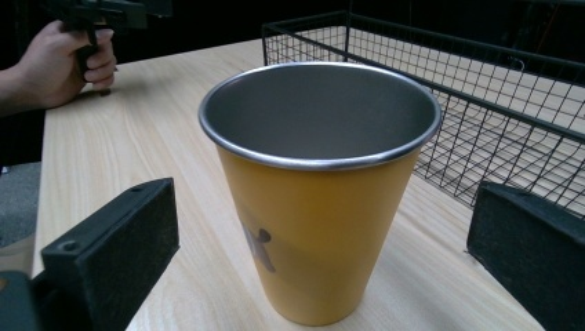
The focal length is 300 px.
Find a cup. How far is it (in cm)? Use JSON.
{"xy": [318, 186], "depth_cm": 8.5}
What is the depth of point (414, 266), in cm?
18.1
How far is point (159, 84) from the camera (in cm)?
43.7
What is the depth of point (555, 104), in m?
0.35
